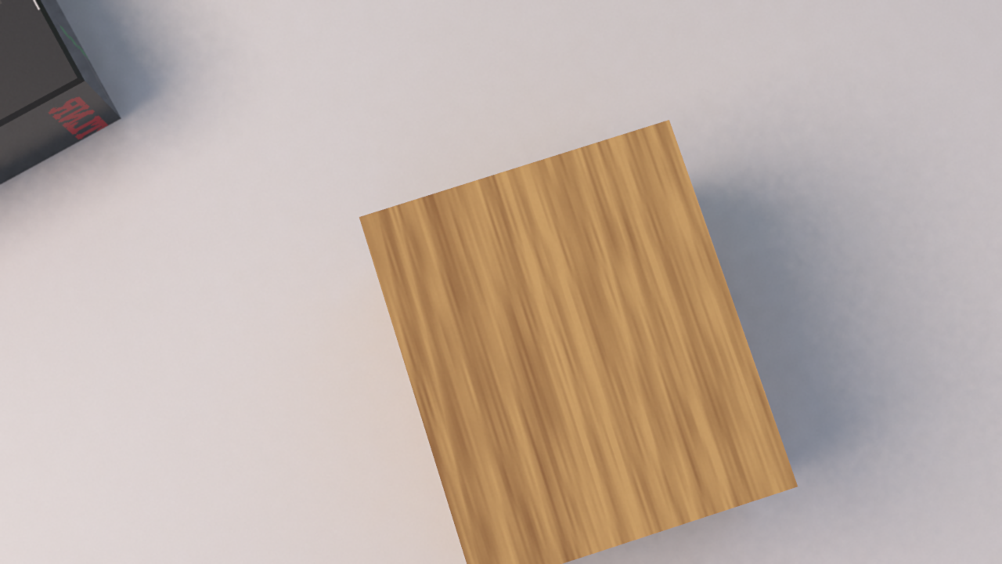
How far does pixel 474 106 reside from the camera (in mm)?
271

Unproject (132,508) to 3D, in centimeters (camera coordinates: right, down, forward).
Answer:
(-6.7, 4.1, 25.9)

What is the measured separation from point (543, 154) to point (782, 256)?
0.048m

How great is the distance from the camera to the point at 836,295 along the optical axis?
0.869ft

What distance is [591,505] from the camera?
8.45 inches

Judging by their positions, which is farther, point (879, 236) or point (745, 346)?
point (879, 236)

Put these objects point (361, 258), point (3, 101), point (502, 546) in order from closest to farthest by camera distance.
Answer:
point (502, 546) → point (3, 101) → point (361, 258)

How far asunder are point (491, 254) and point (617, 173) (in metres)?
0.023

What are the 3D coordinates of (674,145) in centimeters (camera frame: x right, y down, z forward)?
(2.7, -2.1, 22.4)

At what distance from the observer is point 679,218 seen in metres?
0.222

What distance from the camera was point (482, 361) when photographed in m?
0.218

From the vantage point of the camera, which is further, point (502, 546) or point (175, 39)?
point (175, 39)

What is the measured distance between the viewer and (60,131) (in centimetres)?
26.1

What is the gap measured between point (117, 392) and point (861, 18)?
157 mm

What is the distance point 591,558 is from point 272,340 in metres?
0.071

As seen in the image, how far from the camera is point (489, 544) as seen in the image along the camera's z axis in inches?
8.41

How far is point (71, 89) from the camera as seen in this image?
24.7 centimetres

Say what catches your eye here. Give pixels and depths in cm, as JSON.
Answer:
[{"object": "block", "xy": [576, 352], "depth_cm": 21.8}]
